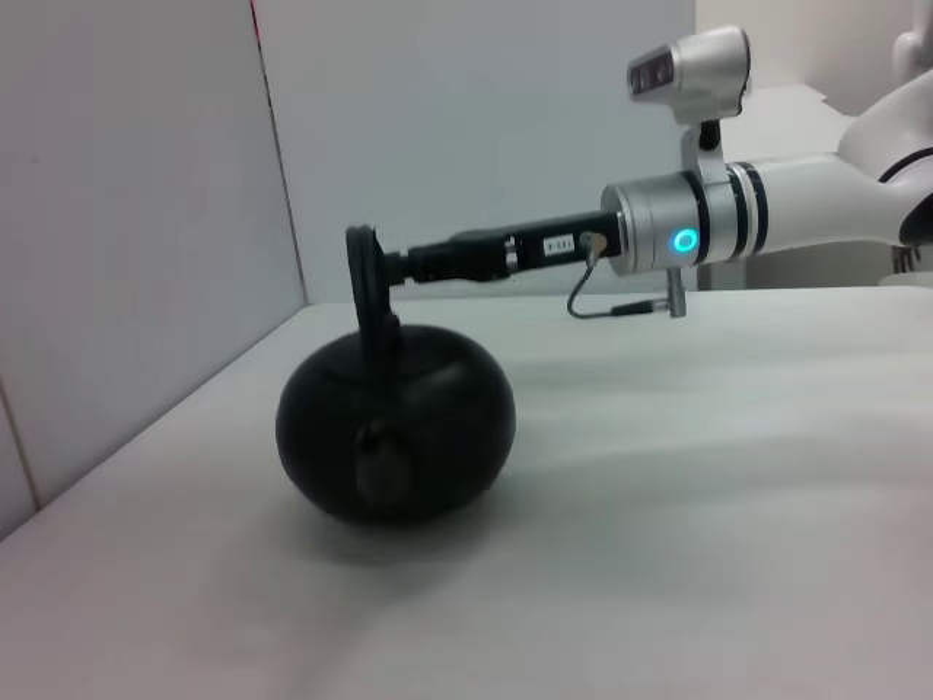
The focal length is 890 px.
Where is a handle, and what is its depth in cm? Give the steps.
Position in the image: (372, 299)
Edges: (354, 303), (390, 297)
Size in the image = √((390 − 354)² + (303 − 297)²) = 36 px
Real size ≈ 1.9 cm
Distance = focal length × real size / size in the image = 890 × 1.9 / 36 = 47.0 cm
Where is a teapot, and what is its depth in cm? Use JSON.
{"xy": [397, 423], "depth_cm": 43.1}
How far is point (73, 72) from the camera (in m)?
0.602
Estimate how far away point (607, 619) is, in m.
0.404
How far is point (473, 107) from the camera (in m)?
0.824
